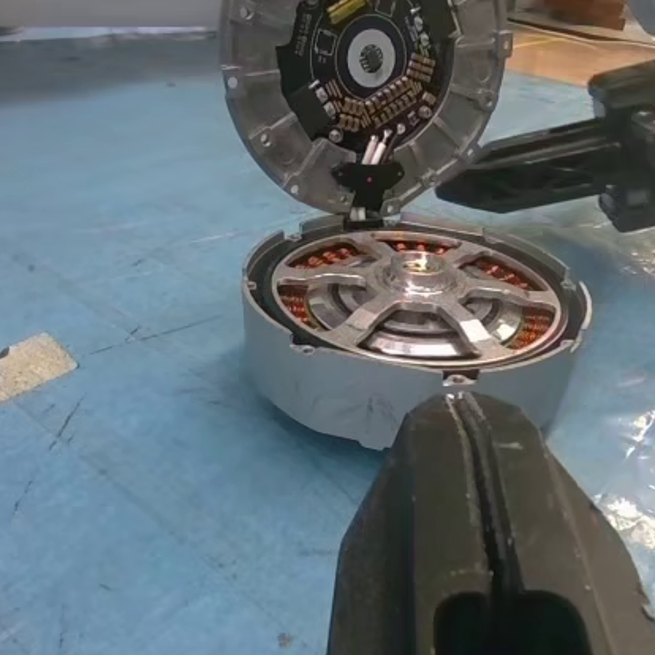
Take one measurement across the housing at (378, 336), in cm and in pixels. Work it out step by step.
Physical span ≈ 8.5 cm
Edge pixels: (245, 338), (585, 333)
Span in the image = √((585 - 245)² + (338 - 333)²) = 340 px
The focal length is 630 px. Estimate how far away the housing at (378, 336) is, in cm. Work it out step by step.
Distance = focal length × physical span / span in the image = 630 × 8.5 / 340 = 15.8 cm
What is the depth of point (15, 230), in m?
0.246
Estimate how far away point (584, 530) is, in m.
0.068
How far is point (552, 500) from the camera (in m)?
0.070
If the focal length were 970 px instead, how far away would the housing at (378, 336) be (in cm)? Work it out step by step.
Distance = focal length × physical span / span in the image = 970 × 8.5 / 340 = 24.2 cm
